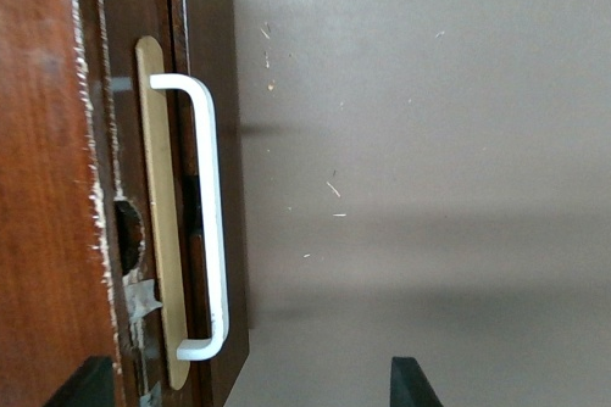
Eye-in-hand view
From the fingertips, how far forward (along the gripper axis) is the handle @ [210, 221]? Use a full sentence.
Counting only the direction the gripper points, the handle @ [210, 221] is ahead of the jaw tips by 99 mm.
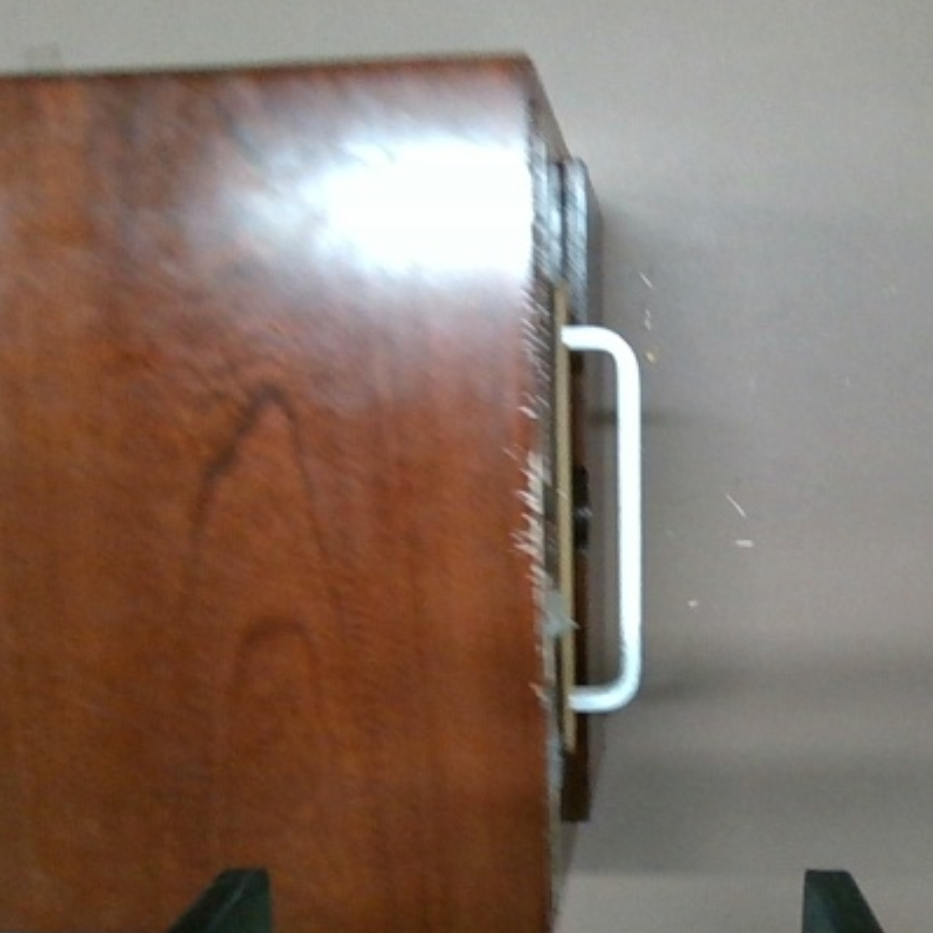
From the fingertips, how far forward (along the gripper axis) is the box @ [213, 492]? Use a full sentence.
Counting only the direction the gripper points, the box @ [213, 492] is ahead of the jaw tips by 186 mm.
